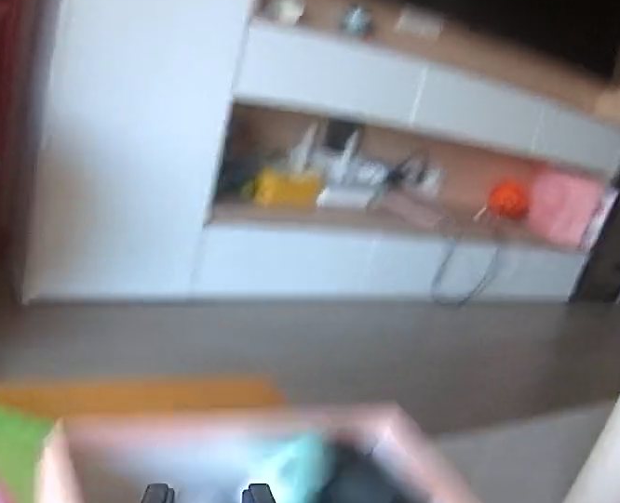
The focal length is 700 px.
Guess how far the pink box at pixel x=101, y=462 is from the lens. (Unit: meters)
0.32
Guess how far point x=232, y=39 is from the lens. (Unit: meters)
1.65
Guess how far point x=238, y=93 is from the lens. (Unit: meters)
1.74
